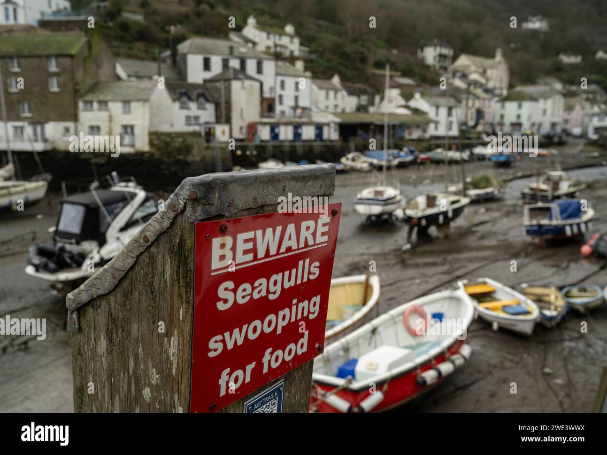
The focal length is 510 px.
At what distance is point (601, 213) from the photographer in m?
28.8

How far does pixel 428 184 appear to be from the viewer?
3729cm

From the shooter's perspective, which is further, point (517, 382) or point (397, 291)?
point (397, 291)

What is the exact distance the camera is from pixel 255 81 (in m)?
42.5

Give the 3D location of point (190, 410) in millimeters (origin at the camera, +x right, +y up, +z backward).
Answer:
(-341, -554, -1535)

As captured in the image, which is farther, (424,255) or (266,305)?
(424,255)

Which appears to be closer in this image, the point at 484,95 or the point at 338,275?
the point at 338,275

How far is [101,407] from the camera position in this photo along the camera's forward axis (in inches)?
65.3

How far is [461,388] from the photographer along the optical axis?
32.0 ft

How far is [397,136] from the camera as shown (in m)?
56.3

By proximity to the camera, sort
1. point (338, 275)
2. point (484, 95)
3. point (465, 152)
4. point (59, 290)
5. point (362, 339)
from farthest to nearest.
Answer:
point (484, 95)
point (465, 152)
point (338, 275)
point (59, 290)
point (362, 339)

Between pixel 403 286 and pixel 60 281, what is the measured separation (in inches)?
394

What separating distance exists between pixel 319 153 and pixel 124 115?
56.4ft

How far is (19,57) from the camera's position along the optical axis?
3174 cm

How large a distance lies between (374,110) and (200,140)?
32.5 meters

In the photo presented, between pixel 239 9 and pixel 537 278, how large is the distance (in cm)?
7219

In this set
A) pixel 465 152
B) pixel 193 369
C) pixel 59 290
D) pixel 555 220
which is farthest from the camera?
pixel 465 152

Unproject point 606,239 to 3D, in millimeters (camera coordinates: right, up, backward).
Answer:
(10934, -432, -18359)

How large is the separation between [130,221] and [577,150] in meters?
64.7

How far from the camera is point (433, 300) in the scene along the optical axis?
11.7 meters

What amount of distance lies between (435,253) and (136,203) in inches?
456

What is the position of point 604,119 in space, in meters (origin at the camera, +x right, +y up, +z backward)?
(47.09, 16.83, -79.44)

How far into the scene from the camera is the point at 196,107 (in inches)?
1508
